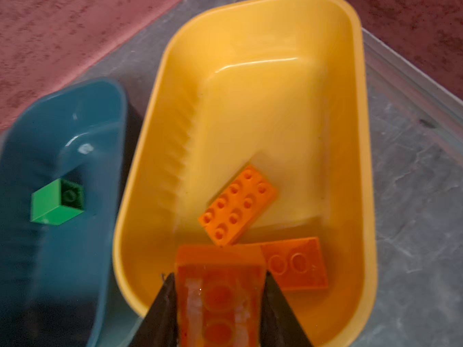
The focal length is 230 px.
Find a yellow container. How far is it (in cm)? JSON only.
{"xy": [366, 169], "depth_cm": 12.9}
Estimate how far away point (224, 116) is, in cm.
24.7
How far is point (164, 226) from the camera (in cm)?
20.8
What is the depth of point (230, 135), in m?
0.24
